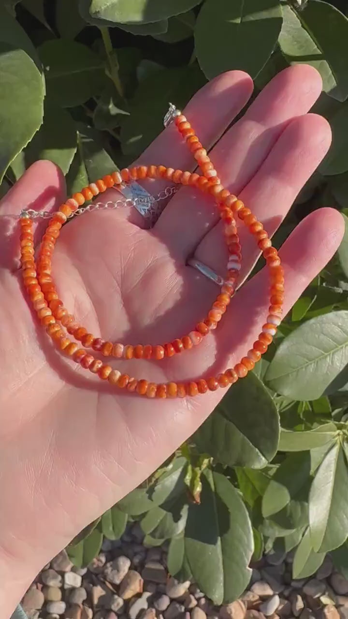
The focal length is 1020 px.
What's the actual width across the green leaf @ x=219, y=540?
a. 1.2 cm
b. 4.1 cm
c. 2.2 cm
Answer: b
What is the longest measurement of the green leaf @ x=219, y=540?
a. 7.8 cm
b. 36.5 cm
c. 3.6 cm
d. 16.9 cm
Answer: a
